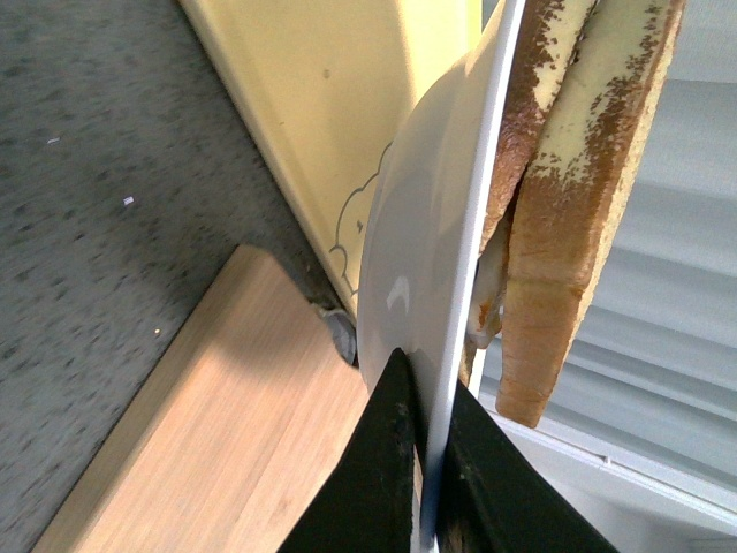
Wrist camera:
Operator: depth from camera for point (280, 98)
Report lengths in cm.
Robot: 17.7 centimeters
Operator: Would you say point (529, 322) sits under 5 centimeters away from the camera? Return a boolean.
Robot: false
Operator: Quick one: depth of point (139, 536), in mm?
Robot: 153 millimeters
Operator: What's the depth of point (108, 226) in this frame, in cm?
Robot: 13.3 centimeters
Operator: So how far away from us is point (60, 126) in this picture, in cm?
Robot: 11.5 centimeters
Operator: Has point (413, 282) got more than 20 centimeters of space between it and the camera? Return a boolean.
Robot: false
